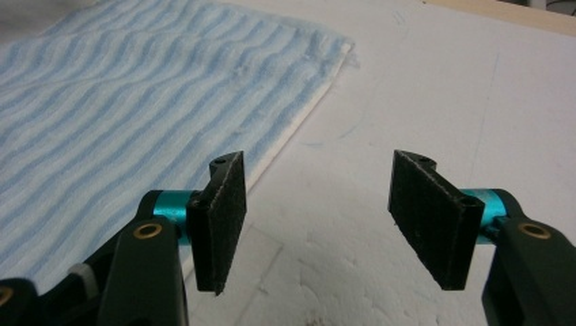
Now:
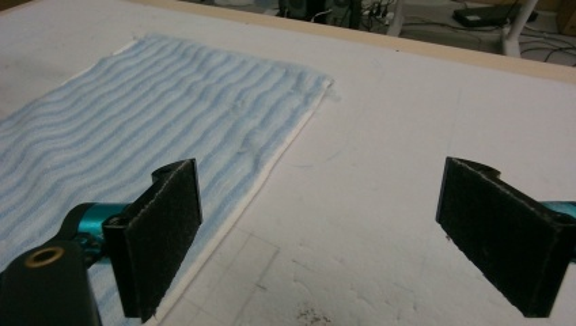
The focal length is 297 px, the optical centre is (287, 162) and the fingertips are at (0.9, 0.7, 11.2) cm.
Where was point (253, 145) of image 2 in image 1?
[255, 125]
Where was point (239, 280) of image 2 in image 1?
[237, 282]
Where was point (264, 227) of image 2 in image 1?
[266, 218]
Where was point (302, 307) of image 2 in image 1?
[309, 316]
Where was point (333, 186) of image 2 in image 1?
[347, 172]
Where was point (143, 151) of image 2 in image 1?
[124, 124]
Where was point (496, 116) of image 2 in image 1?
[537, 87]
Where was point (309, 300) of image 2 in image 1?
[316, 308]
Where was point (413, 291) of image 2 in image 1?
[436, 301]
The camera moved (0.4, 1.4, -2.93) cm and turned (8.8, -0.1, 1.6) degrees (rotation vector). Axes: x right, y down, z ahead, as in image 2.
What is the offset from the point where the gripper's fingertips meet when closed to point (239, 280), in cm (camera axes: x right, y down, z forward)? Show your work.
Match in image 1: (237, 282)
Lens distortion: small
With the camera's turn undone = (237, 282) rotated by (-8.8, 0.1, -1.6) degrees = (238, 341)
Disparity in y = 341 − 280 = 61 px
Pixels from centre = 341 − 162 = 179 px
Depth = (focal length × move down − pixels from centre × move ahead) / disparity = (297 × 1.4 − 179 × (-2.93)) / 61 = (415.8 − (-524.47)) / 61 = 940.27 / 61 = 15.4 cm
Right of the camera = (x − centre x) × depth / focal length = (239 − 287) × 15.4 / 297 = -2.5 cm
Down from the camera = (y − centre y) × depth / focal length = (280 − 162) × 15.4 / 297 = 6.1 cm
Offset = (right, down, depth) − fingertips = (-2.5, 6.1, 15.4) − (0.9, 0.7, 11.2) = (-3.4, 5.4, 4.2) cm
Is that point where the fingertips would close? no
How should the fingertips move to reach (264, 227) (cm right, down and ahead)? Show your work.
Match in image 1: (266, 218)
Lens distortion: small
With the camera's turn undone = (266, 218) rotated by (-8.8, 0.1, -1.6) degrees = (268, 268)
Disparity in y = 268 − 227 = 41 px
Pixels from centre = 268 − 162 = 106 px
Depth = (focal length × move down − pixels from centre × move ahead) / disparity = (297 × 1.4 − 106 × (-2.93)) / 41 = (415.8 − (-310.58)) / 41 = 726.38 / 41 = 17.7 cm
Right of the camera = (x − centre x) × depth / focal length = (264 − 287) × 17.7 / 297 = -1.4 cm
Down from the camera = (y − centre y) × depth / focal length = (227 − 162) × 17.7 / 297 = 3.9 cm
Offset = (right, down, depth) − fingertips = (-1.4, 3.9, 17.7) − (0.9, 0.7, 11.2) = (-2.3, 3.2, 6.5) cm
Is that point where the fingertips would close? no
